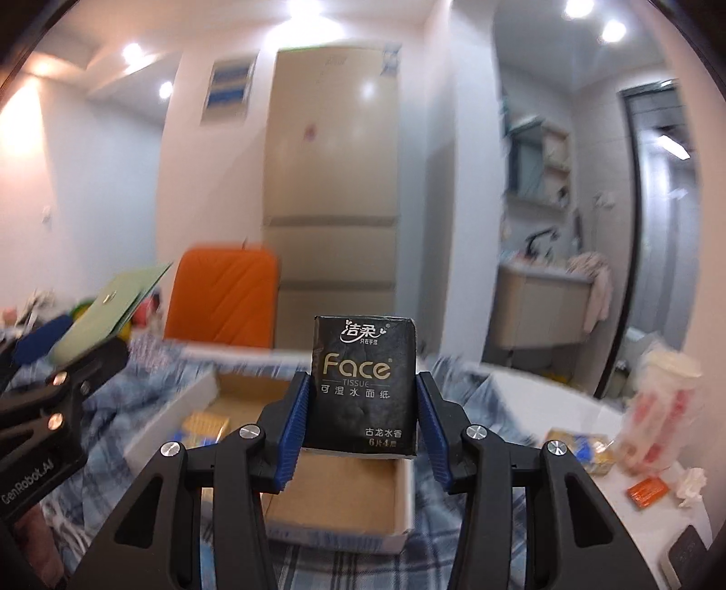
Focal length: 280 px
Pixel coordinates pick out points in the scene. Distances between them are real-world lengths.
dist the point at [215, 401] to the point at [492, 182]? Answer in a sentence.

From the point at [215, 401] to the point at [492, 182] it is 1266 millimeters.

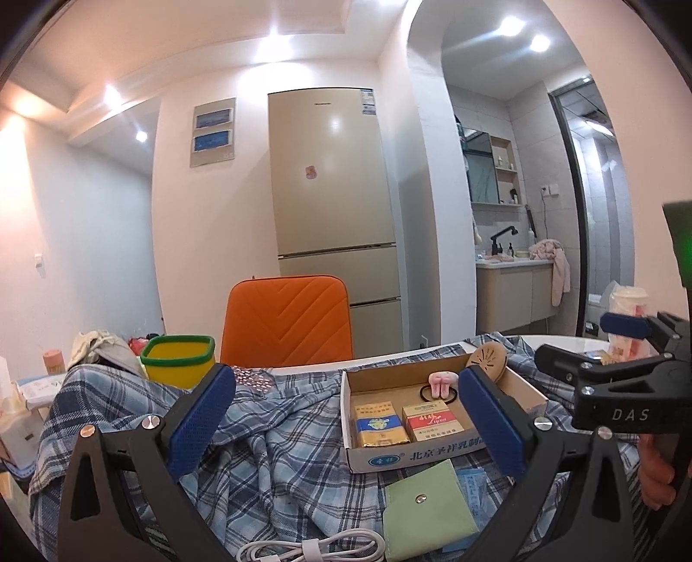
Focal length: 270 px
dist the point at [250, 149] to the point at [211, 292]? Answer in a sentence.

From the point at [250, 149] to the point at [211, 292] it is 959 millimeters.

